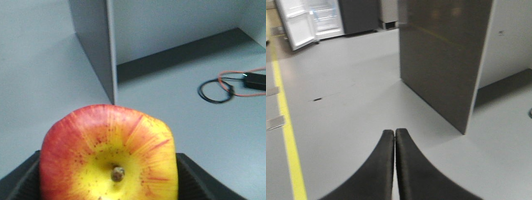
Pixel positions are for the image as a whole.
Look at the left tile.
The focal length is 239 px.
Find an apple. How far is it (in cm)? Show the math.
Position in the image: (109, 170)
Opposite edges: (40, 169), (176, 169)
Size in the image = 176 - 40 = 136 px
True size: about 6.3 cm
Distance = focal length * true size / size in the image = 239 * 6.3 / 136 = 11.1 cm
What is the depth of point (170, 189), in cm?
8.3
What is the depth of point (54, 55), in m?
1.69
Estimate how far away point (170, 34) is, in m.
1.59
